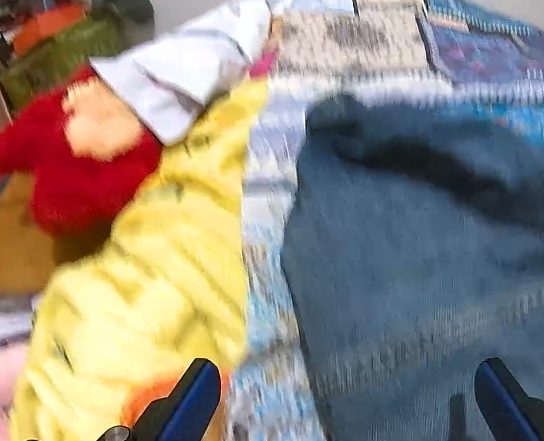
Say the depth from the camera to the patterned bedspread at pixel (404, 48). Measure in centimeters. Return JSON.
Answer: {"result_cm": 49.8}
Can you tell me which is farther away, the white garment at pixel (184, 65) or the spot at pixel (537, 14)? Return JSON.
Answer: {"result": "spot at pixel (537, 14)"}
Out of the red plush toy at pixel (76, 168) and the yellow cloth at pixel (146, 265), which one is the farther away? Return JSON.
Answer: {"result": "red plush toy"}
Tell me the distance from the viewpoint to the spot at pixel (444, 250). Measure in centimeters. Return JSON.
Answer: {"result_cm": 16.8}
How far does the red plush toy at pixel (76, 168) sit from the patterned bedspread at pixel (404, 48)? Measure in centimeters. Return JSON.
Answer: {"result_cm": 50.1}
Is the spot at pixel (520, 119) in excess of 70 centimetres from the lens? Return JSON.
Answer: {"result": false}
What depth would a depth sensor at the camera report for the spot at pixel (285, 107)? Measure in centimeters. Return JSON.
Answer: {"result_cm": 38.2}
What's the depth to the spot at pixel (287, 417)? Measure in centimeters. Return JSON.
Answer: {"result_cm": 17.9}
